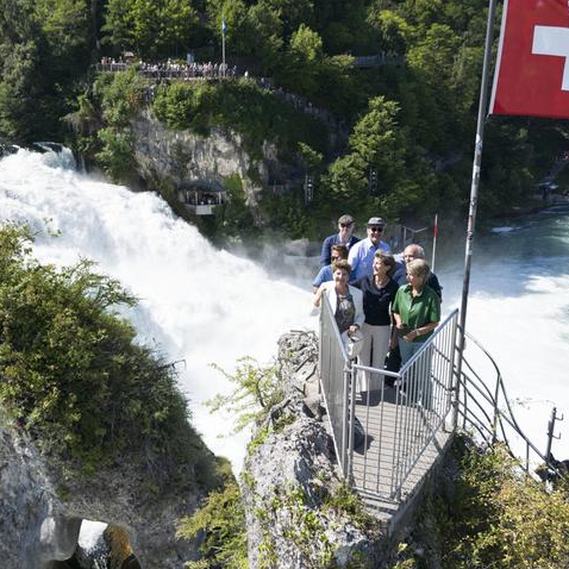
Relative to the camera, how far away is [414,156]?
3482 cm

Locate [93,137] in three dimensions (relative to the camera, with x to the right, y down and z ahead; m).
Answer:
(-9.92, -7.66, 32.47)

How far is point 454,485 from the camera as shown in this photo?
7.11 m

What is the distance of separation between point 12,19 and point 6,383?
1262 inches

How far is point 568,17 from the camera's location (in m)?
6.60

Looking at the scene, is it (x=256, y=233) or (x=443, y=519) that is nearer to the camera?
(x=443, y=519)

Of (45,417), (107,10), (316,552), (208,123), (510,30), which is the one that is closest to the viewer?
(316,552)

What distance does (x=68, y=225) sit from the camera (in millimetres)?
23604

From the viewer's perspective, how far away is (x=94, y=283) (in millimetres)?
9920

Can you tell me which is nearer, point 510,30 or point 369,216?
point 510,30

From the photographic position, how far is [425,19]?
185 feet

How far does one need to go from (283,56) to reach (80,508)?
30632mm

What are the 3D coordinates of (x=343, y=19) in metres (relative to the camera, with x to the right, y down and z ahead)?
(4.05, -18.17, 41.93)

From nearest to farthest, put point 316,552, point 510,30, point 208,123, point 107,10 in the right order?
point 316,552 < point 510,30 < point 208,123 < point 107,10

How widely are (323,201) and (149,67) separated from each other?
11291mm

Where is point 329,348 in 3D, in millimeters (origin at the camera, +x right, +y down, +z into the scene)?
(473, 670, 6497)

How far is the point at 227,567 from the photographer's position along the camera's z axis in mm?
8776

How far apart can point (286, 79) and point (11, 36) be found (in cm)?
1546

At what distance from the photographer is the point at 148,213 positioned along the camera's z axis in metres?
26.7

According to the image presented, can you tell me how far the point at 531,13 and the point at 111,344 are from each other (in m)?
7.40

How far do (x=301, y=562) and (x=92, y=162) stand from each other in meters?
30.0

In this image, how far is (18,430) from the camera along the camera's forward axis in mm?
9257

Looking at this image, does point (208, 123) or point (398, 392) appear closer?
point (398, 392)
